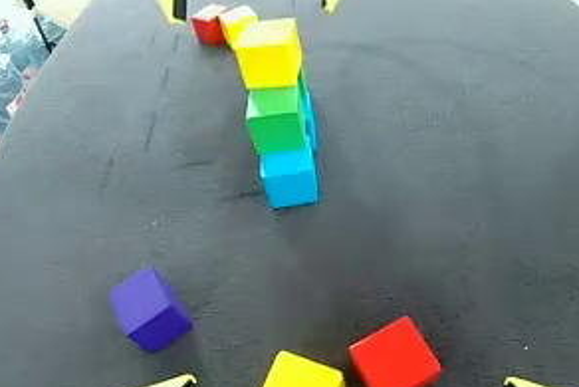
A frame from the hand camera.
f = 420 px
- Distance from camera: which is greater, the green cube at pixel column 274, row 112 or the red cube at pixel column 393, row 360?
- The green cube.
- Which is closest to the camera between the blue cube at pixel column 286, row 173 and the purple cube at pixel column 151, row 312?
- The purple cube.
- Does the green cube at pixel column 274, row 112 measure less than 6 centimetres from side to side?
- Yes.
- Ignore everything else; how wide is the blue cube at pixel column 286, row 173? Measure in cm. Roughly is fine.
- Approximately 3 centimetres.
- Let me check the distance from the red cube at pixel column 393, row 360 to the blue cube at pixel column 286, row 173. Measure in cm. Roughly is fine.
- Approximately 12 centimetres.
